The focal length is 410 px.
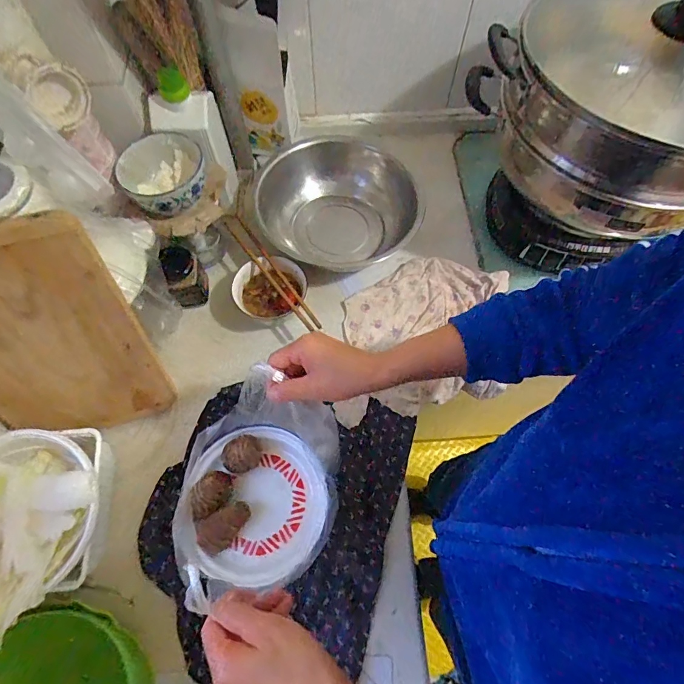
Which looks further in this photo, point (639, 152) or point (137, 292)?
point (137, 292)

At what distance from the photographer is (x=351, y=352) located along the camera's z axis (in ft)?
1.262

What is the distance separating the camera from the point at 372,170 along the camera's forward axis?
73.2 centimetres

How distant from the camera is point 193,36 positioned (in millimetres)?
574

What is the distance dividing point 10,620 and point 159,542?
0.524ft

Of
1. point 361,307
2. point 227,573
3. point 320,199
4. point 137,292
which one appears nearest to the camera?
point 227,573

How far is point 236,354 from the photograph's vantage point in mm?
623

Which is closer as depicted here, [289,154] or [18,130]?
[18,130]

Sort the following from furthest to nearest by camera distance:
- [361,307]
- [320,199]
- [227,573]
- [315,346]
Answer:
[320,199], [361,307], [227,573], [315,346]

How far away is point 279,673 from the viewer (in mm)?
293

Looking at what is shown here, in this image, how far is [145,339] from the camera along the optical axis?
0.506 m

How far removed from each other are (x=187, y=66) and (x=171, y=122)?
0.095m

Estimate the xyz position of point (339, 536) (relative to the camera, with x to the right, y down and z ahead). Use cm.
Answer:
(-0.3, 24.4, 51.9)

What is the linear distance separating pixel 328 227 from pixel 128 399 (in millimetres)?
432

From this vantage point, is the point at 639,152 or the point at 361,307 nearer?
the point at 639,152

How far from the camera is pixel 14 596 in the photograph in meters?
0.390

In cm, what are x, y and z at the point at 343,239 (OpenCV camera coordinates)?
(0.3, -18.4, 74.3)

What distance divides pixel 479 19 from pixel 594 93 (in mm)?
234

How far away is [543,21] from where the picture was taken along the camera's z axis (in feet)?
1.996

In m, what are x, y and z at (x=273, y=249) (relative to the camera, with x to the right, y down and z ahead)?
(-0.105, -0.142, 0.635)

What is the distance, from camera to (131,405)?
556mm

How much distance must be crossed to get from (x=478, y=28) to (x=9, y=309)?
78.7 cm

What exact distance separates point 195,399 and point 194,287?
16.9cm
